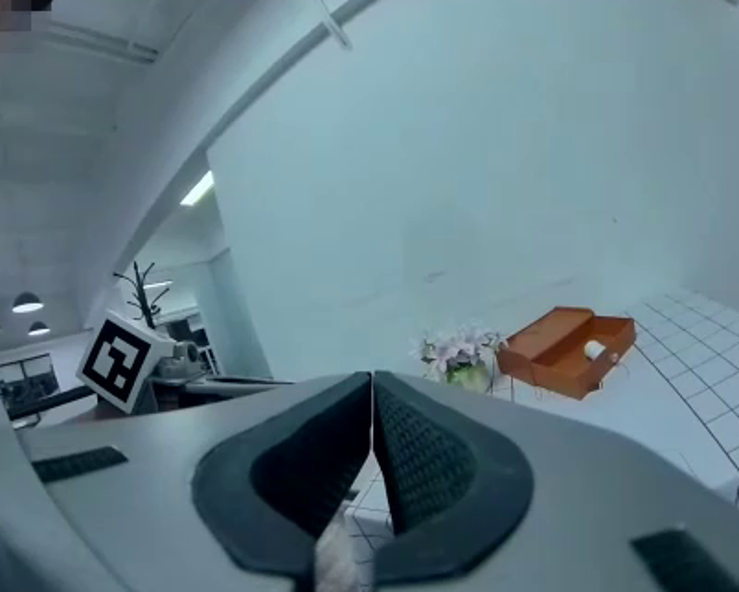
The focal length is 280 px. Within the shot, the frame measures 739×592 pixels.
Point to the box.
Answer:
(563, 350)

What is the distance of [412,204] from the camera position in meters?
0.882

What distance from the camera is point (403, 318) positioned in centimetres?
100.8

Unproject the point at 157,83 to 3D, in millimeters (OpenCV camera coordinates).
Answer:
(-1779, -1635, 1509)

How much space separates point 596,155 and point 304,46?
1206 mm

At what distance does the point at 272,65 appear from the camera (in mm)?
941

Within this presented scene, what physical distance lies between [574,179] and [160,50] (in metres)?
2.987

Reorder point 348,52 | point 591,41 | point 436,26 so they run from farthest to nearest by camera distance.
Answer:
point 348,52 → point 436,26 → point 591,41

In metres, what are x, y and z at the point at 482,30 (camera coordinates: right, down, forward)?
(0.373, -0.833, 0.598)

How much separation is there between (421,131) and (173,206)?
85.40 inches

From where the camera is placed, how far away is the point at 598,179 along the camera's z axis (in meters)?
0.598

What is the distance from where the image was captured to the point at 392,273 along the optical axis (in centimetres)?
98.2

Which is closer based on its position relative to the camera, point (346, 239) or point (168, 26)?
point (346, 239)

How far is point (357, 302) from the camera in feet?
3.568

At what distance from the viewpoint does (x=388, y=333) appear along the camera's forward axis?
1053 millimetres

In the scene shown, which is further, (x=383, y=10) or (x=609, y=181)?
(x=383, y=10)

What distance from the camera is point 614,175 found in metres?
0.571

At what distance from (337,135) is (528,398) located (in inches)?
41.17
